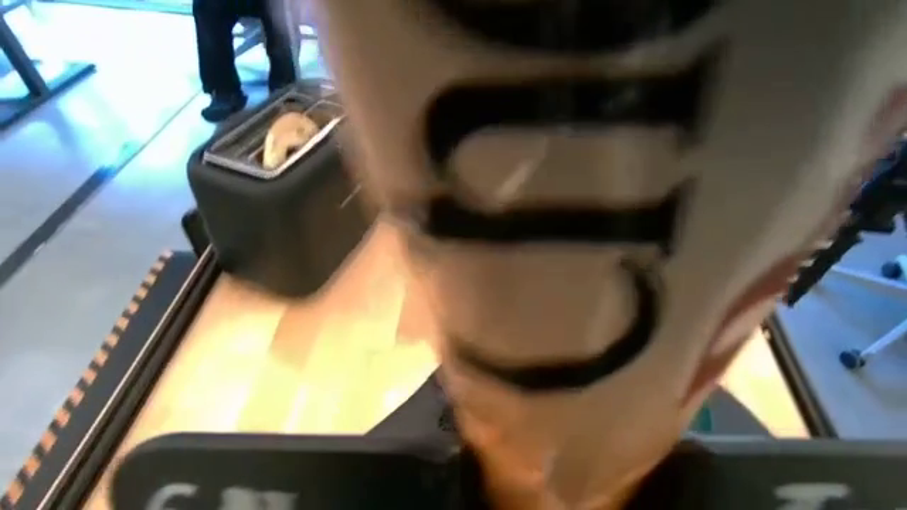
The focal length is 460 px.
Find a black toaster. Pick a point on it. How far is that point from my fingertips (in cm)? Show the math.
Where the fingertips would meet: at (500, 340), depth ≈ 11.0 cm
Black toaster: at (269, 184), depth ≈ 45.4 cm
Forward = object depth − fingertip depth = 45.4 − 11.0 = 34.4 cm
Right of the fingertips ≈ -19.6 cm
Down from the fingertips ≈ -9.4 cm
Total distance = √(forward² + right² + down²) = √(34.4² + (-19.6)² + (-9.4)²) = 40.7 cm
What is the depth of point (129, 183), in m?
2.028
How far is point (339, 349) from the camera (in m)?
0.529
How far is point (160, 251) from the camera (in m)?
1.769
